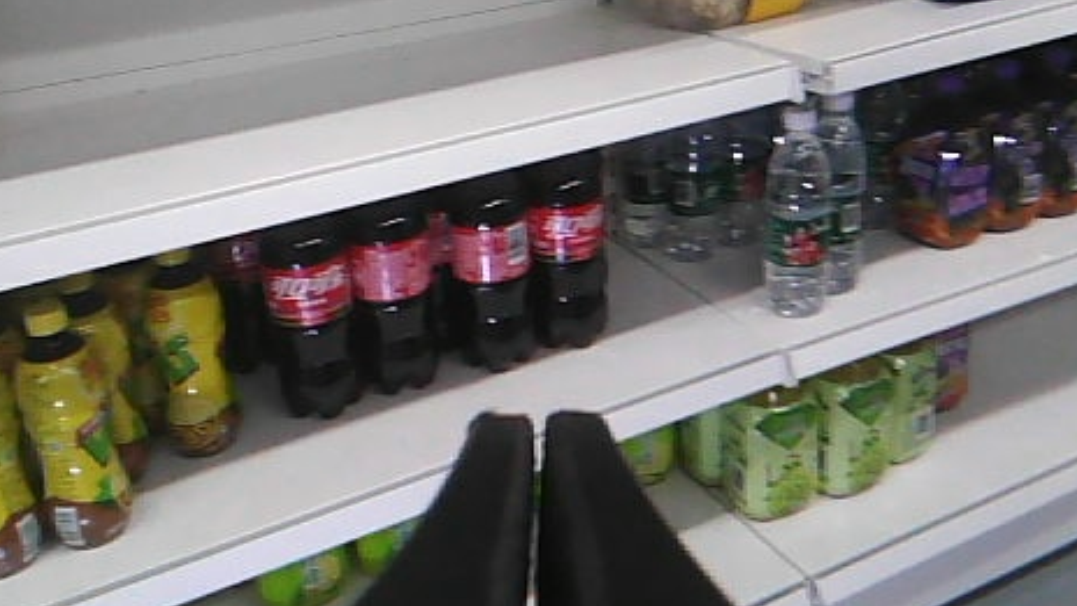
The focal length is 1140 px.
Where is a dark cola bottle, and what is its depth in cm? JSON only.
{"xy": [305, 268], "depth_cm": 101.4}
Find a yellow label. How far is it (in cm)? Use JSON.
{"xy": [63, 395], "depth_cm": 87.4}
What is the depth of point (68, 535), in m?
0.914
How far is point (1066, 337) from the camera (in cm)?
160.9
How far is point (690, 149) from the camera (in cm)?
129.8
